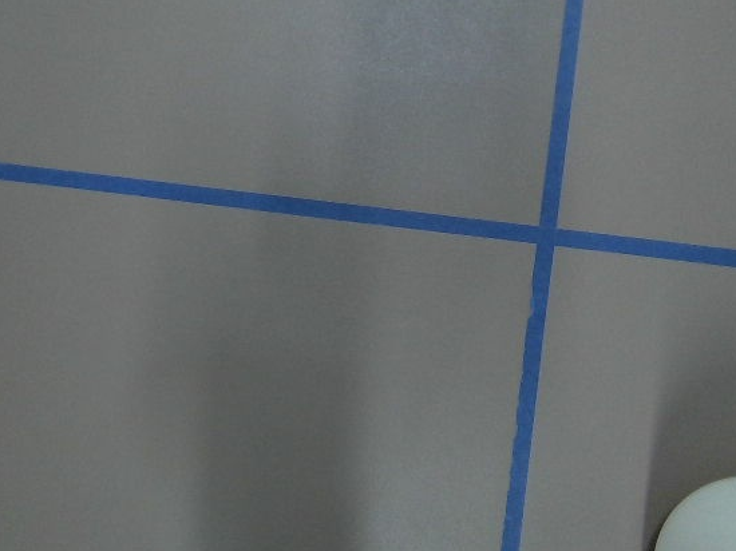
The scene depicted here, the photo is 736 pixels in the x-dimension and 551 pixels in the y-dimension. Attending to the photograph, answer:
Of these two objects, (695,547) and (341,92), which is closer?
(695,547)

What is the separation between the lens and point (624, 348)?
1.138ft

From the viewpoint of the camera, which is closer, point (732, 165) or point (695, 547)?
point (695, 547)

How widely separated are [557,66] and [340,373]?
21.5cm

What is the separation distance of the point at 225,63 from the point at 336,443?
23.0 cm

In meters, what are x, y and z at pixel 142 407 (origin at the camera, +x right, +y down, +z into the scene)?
(-0.129, 0.076, 0.354)

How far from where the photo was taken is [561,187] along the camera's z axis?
352mm

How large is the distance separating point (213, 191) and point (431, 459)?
0.197 m

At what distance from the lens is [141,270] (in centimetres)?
35.8

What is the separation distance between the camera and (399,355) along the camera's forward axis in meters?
0.351

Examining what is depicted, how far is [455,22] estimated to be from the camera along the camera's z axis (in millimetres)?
359

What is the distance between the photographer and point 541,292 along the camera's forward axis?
1.148 ft

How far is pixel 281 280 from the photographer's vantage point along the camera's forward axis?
1.164 ft

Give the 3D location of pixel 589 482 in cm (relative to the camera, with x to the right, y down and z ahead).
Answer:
(12.2, 11.4, 34.4)

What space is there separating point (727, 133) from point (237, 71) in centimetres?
28.2

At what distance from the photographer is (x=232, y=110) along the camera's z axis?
0.361m

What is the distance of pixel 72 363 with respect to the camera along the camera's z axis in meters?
0.356

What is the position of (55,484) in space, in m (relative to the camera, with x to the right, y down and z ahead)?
(-0.180, 0.121, 0.353)

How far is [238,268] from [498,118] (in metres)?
0.172

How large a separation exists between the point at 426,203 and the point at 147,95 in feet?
0.577
